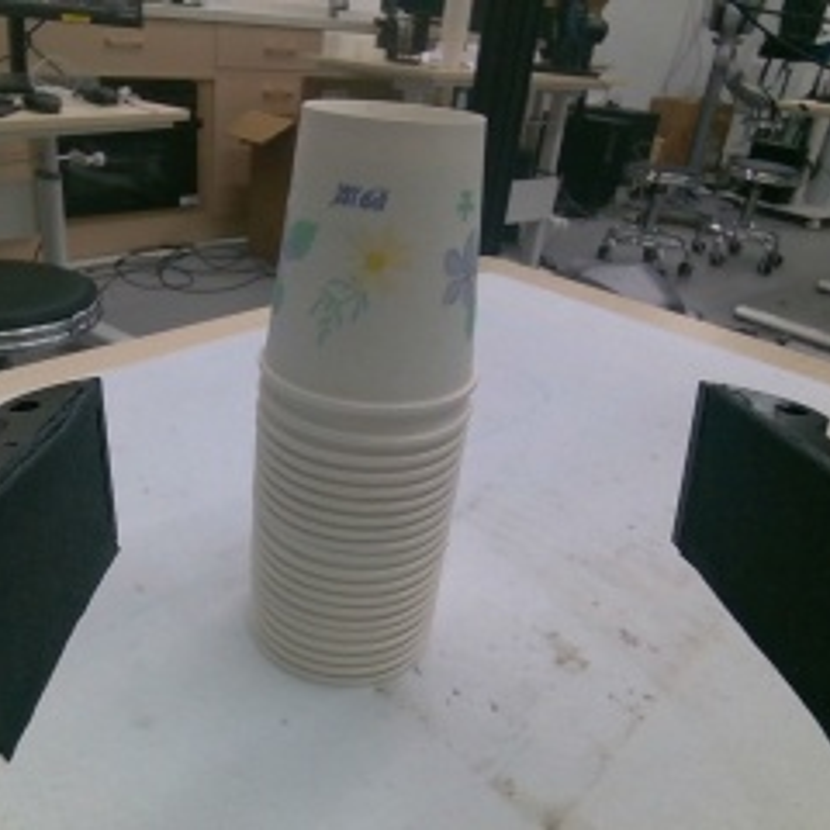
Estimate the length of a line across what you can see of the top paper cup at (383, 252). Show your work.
Actual size ≈ 5.6 cm
Opposite edges: (284, 247), (474, 257)
Size in the image = sqrt((474 - 284)^2 + (257 - 247)^2) = 190 px
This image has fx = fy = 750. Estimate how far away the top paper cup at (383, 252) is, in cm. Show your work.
Depth = focal length * actual size / size in the image = 750 * 5.6 / 190 = 22.1 cm
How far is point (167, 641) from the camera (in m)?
0.28
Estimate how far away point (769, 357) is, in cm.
63.5
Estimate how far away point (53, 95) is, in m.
1.51
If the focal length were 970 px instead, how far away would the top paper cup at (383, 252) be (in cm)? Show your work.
Depth = focal length * actual size / size in the image = 970 * 5.6 / 190 = 28.6 cm
